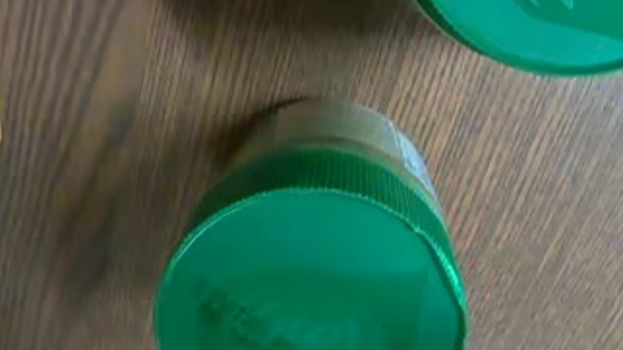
What's the camera's distance to the spot at (486, 6)? Tell me briefly.
Roughly 10.8 centimeters from the viewpoint.

How far does the camera sit from the spot at (606, 82)? Answer in a sentence.
I'd estimate 19.1 centimeters.

In this picture, how far from the camera is the spot at (55, 209)? Tell me briefly.
21.7 centimeters, roughly.

Out of the spot at (242, 345) and the spot at (486, 331), which is closer in? Answer in a sentence.
The spot at (242, 345) is the nearer one.

How far from the camera would you say the spot at (426, 178) is? Answer in a sentence.
Its depth is about 18.4 centimeters.

